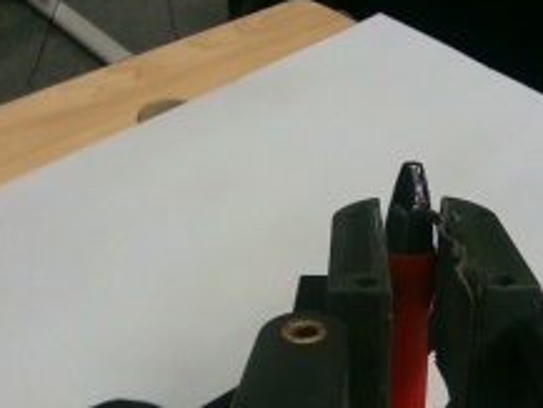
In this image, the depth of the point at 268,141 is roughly 382 mm.
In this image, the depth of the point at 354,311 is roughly 77 mm.
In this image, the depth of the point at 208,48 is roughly 501 mm.
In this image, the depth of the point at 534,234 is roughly 336 mm.
